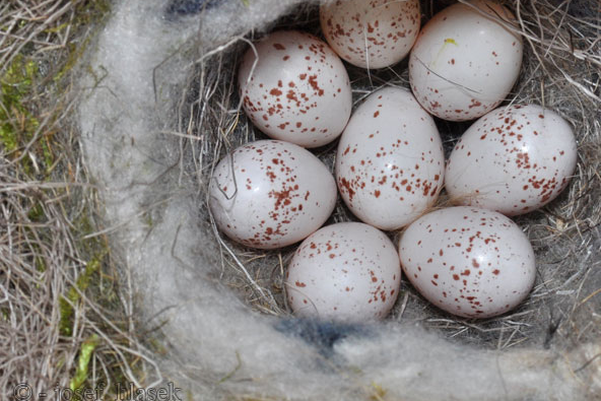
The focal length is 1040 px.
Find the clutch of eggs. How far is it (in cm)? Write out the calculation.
Location: (392, 159)
Endpoints: (230, 153), (569, 178)
Size in pixels = sqrt((569 - 230)^2 + (178 - 153)^2) = 340 px
Actual size ≈ 3.8 cm
Depth = focal length * actual size / size in pixels = 1040 * 3.8 / 340 = 11.6 cm
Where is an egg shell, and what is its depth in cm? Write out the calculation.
Location: (390, 159)
Endpoints: (387, 228), (393, 86)
Size in pixels = sqrt((393 - 387)^2 + (228 - 86)^2) = 142 px
Actual size ≈ 1.6 cm
Depth = focal length * actual size / size in pixels = 1040 * 1.6 / 142 = 11.7 cm
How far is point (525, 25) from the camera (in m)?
0.120
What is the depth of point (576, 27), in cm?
11.9
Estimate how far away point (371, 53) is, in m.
0.119
